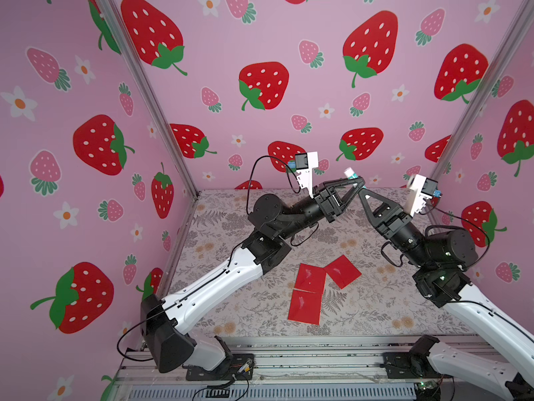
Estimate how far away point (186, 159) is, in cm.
111.3
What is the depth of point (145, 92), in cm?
85.3
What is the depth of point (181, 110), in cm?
94.6
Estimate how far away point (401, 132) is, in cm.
103.1
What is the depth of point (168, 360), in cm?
41.6
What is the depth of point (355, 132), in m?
1.01
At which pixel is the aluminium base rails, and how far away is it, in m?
(291, 369), 0.764 m
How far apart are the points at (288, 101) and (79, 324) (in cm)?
94.0
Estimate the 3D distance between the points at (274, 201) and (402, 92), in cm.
76.1
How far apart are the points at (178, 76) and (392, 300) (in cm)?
110.5
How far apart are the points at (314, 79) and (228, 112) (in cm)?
35.6
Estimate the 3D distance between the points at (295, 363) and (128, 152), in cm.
86.3
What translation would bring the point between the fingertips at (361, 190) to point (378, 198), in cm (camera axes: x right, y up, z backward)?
3.1, -1.9, 1.7
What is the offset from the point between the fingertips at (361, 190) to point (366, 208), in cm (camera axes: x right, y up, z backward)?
0.8, -3.8, 1.2
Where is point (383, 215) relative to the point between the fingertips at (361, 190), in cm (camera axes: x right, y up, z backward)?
3.9, -5.2, 1.6
